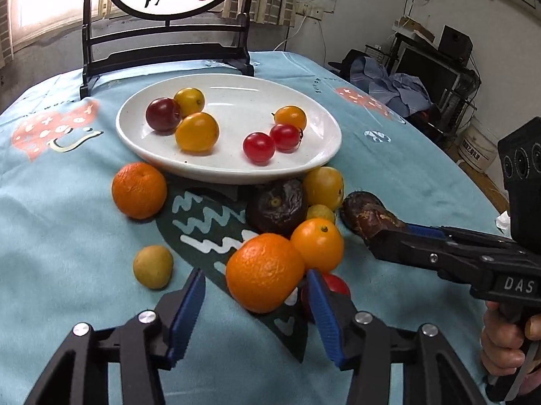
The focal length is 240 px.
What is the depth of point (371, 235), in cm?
12.6
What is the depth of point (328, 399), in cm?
10.0
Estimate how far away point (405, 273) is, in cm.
16.8
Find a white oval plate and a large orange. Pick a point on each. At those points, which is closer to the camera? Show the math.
White oval plate: pixel (241, 104), depth ≈ 31.5 cm
Large orange: pixel (265, 270), depth ≈ 11.6 cm
Compare the depths: 11.6 < 31.5
Closer: large orange
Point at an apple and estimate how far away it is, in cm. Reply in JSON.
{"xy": [163, 115], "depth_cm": 21.6}
